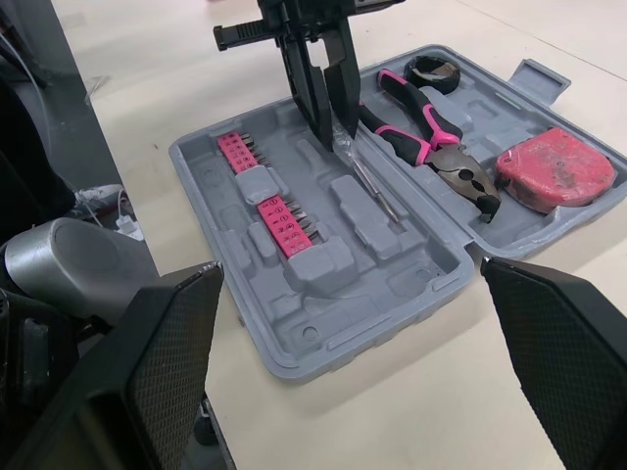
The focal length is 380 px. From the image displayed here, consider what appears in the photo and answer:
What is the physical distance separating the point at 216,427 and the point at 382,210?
0.487ft

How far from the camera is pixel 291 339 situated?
198 millimetres

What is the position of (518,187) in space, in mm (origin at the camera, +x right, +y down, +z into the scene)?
(125, -32, 234)

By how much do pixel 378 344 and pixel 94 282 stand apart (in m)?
0.252

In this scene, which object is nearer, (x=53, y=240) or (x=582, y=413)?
(x=582, y=413)

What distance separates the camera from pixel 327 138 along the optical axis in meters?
0.250

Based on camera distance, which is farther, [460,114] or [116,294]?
[116,294]

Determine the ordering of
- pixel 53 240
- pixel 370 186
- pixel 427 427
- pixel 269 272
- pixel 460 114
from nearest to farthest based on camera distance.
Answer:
pixel 427 427
pixel 269 272
pixel 370 186
pixel 460 114
pixel 53 240

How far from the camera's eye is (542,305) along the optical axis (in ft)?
0.248

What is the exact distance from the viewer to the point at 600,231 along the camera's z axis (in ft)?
0.746

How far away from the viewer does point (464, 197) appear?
23.3 cm

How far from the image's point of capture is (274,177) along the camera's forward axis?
25.7 centimetres

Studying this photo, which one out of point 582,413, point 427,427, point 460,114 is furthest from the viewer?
point 460,114

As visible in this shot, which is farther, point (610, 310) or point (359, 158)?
point (359, 158)

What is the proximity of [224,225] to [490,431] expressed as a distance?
180 millimetres

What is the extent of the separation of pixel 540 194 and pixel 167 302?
0.223 m

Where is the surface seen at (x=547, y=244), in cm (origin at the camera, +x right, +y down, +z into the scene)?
(12.9, 0.2, 21.2)

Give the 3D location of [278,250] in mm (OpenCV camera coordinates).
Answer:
(-21, 6, 229)

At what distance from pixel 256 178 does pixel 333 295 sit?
95 mm

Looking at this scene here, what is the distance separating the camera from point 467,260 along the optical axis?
0.202 m

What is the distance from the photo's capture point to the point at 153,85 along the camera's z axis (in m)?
0.372

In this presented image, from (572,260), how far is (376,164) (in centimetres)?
12.7

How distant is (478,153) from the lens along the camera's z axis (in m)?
0.258
